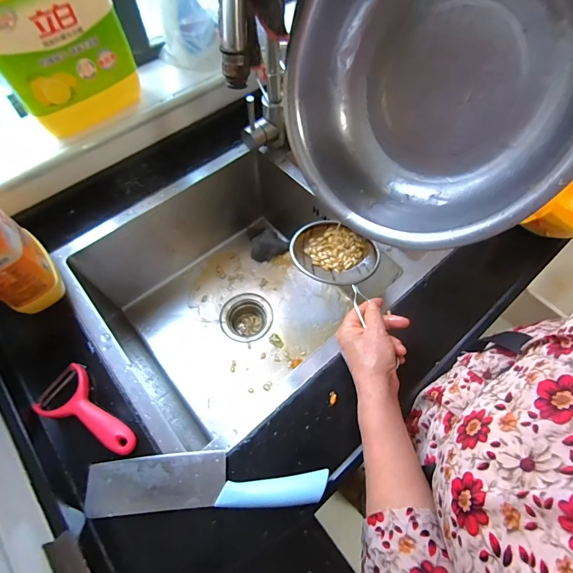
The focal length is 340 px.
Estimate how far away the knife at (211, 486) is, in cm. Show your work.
Opposite edges: (85, 489), (329, 474)
Actual size across the line of sight ≈ 28.1 cm
Size in the image = √((329 − 85)² + (489 − 474)²) = 244 px
Distance = focal length × actual size / size in the image = 340 × 28.1 / 244 = 39.2 cm
